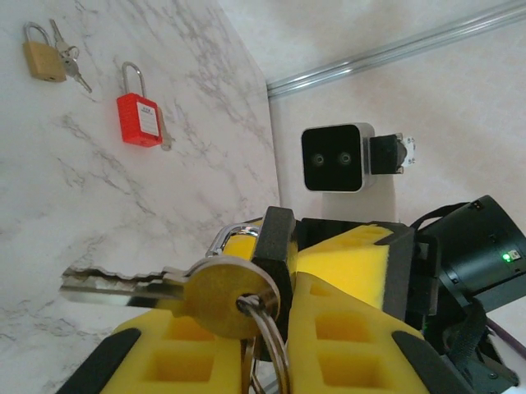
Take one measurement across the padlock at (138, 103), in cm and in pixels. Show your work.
Physical size: about 3.6 cm
Endpoints: (117, 107), (153, 101)
Size in the image = sqrt((153 - 117)^2 + (107 - 101)^2) = 36 px
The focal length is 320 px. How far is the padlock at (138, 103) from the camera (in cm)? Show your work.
Distance from the camera = focal length * physical size / size in the image = 320 * 3.6 / 36 = 32.0 cm
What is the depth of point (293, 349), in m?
0.061
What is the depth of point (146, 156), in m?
0.342
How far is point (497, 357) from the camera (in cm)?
25.1
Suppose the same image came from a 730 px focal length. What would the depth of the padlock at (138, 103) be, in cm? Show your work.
Distance from the camera = focal length * physical size / size in the image = 730 * 3.6 / 36 = 73.0 cm
